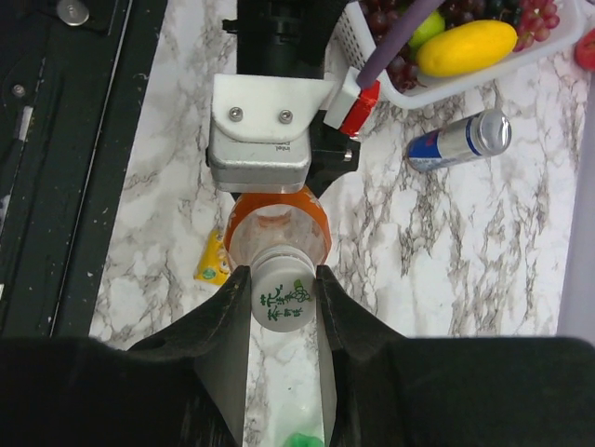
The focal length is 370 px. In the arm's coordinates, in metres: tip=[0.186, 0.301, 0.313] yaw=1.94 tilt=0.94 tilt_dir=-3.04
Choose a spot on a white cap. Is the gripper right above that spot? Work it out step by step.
White cap: pixel (284, 274)
Spot straight below the gripper: (285, 273)
Gap right in the image ≈ -0.004 m
Gap up in the image ≈ 0.001 m
Image right, in the arm's axes = (cos(yaw), sin(yaw)) = (cos(1.94), sin(1.94)) = (-0.361, 0.933)
Image up, in the arm's axes = (-sin(yaw), cos(yaw)) = (-0.933, -0.361)
Move = gap right × image right + gap up × image up = -0.004 × (-0.361, 0.933) + 0.001 × (-0.933, -0.361) = (0.001, -0.004) m
Target = tip + move = (0.186, 0.301) + (0.001, -0.004) = (0.187, 0.297) m
Length of the move = √(0.001² + (-0.004)²) = 0.004 m
Lined up (within 0.02 m)? 0.004 < 0.02, so yes
